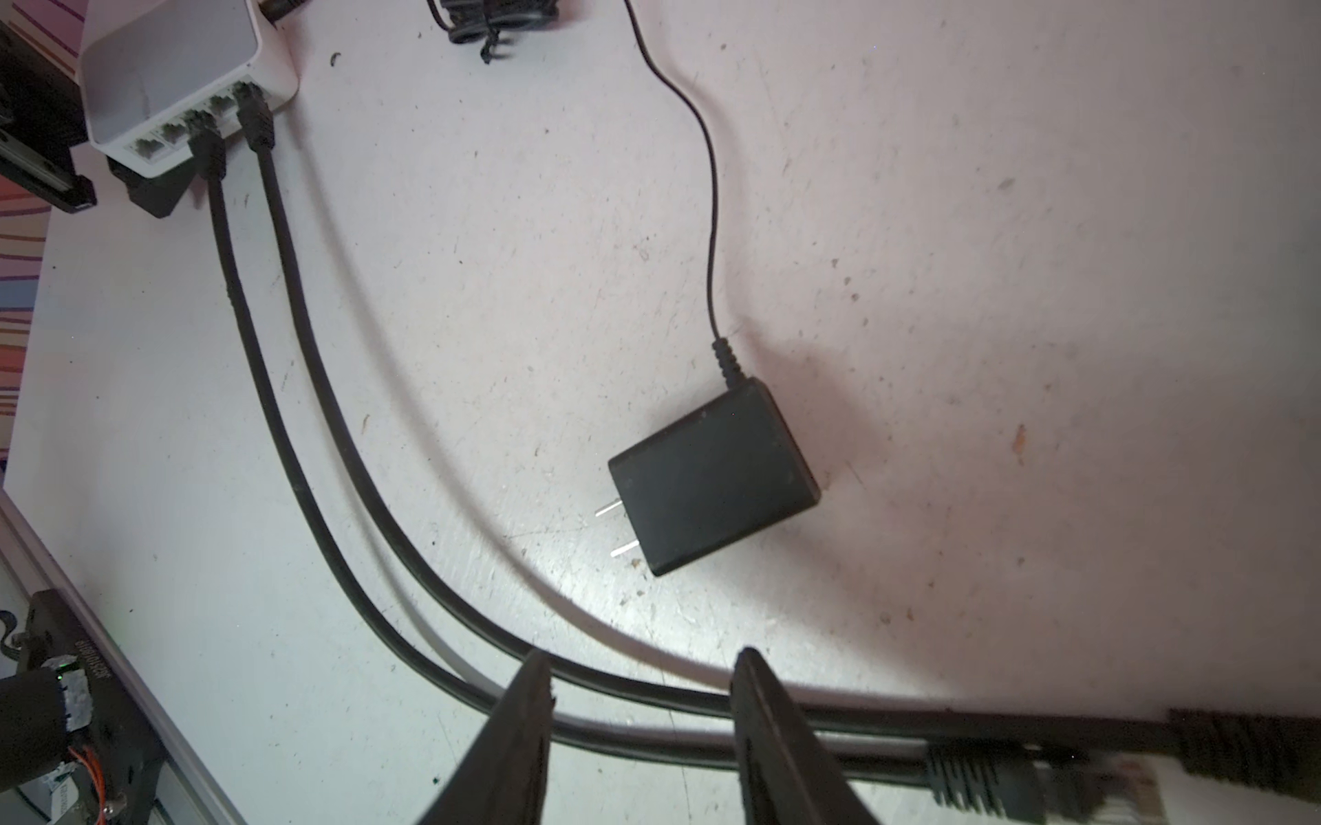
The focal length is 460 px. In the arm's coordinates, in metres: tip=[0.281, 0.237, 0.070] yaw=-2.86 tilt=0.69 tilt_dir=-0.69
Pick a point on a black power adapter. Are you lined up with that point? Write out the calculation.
Black power adapter: pixel (714, 485)
Spot straight below the gripper: (707, 595)
Offset right in the image ≈ 0.010 m
Offset up in the image ≈ 0.035 m
Image right, in the arm's axes = (cos(yaw), sin(yaw)) = (cos(-2.86), sin(-2.86)) = (-0.961, -0.278)
Image up, in the arm's axes = (-sin(yaw), cos(yaw)) = (0.278, -0.961)
Move = offset right · image right + offset up · image up = 0.010 · (-0.961, -0.278) + 0.035 · (0.278, -0.961) = (0.000, -0.036) m
New position = tip + move = (0.281, 0.237) + (0.000, -0.036) = (0.281, 0.201) m
Distance to move = √(0.000² + (-0.036)²) = 0.036 m
Lined up (within 0.02 m)? 0.036 ≥ 0.02, so no
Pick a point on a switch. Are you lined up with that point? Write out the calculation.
Switch: pixel (170, 64)
Spot straight below the gripper: (707, 595)
Offset right in the image ≈ -0.274 m
Offset up in the image ≈ 0.234 m
Image right, in the arm's axes = (cos(yaw), sin(yaw)) = (cos(-2.86), sin(-2.86)) = (-0.961, -0.278)
Image up, in the arm's axes = (-sin(yaw), cos(yaw)) = (0.278, -0.961)
Move = offset right · image right + offset up · image up = -0.274 · (-0.961, -0.278) + 0.234 · (0.278, -0.961) = (0.328, -0.149) m
New position = tip + move = (0.281, 0.237) + (0.328, -0.149) = (0.609, 0.088) m
Distance to move = √(0.328² + (-0.149)²) = 0.360 m
Lined up (within 0.02 m)? 0.360 ≥ 0.02, so no
